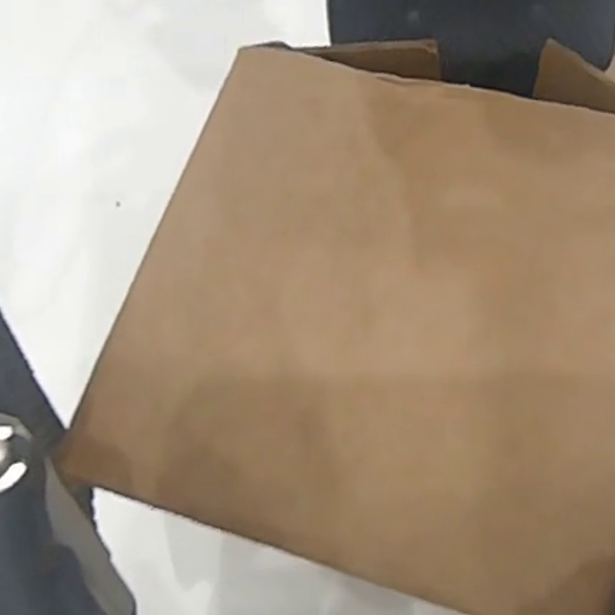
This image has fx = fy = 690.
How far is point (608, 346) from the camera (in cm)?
10.0
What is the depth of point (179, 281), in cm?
10.9
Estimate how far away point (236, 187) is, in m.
0.114
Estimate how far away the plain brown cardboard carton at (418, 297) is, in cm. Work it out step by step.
Physical size ≈ 7.8 cm
Edges: (330, 565), (487, 91)
Size in the image = sqrt((487 - 330)^2 + (565 - 91)^2) = 499 px
Distance from the camera = focal length * physical size / size in the image = 690 * 7.8 / 499 = 10.8 cm
